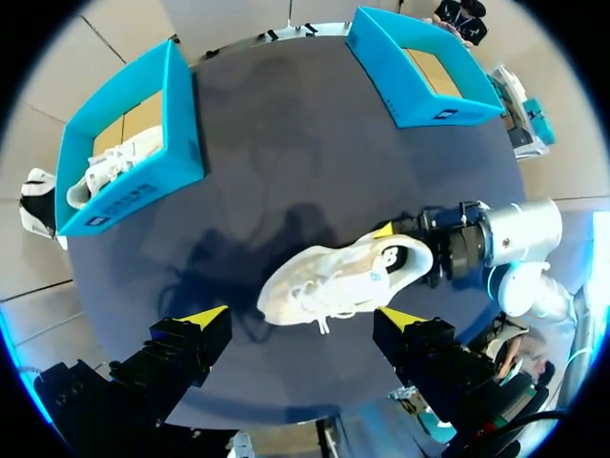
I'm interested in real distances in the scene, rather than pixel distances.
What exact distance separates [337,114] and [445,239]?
30.3cm

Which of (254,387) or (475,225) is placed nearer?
(475,225)

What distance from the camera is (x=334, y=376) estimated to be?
1.207 ft

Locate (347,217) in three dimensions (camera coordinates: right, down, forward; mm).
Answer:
(80, -30, 359)

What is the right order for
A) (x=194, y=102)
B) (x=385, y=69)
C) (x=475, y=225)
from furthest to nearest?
(x=194, y=102)
(x=385, y=69)
(x=475, y=225)

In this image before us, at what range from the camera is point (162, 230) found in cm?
32.9

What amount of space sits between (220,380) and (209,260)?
0.289m

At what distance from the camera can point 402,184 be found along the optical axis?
1.206 ft

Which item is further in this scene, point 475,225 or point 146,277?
point 146,277

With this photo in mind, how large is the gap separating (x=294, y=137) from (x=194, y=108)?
0.769ft

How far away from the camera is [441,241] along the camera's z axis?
0.249 meters

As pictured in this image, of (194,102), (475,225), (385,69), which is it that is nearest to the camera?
(475,225)

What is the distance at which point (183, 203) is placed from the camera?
33.2cm

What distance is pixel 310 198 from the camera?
1.156 feet

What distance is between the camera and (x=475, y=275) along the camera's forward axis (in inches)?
15.58

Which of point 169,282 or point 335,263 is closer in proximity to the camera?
point 335,263

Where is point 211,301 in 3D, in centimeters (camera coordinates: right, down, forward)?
(-17.6, 13.0, 34.2)

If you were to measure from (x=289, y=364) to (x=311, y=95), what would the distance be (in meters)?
0.561

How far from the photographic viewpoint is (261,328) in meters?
0.352

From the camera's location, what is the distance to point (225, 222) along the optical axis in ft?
1.117

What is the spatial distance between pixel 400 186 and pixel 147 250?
538 millimetres

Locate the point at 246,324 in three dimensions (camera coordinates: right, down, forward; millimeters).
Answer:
(-109, 175, 349)

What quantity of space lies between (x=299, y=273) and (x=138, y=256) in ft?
1.141
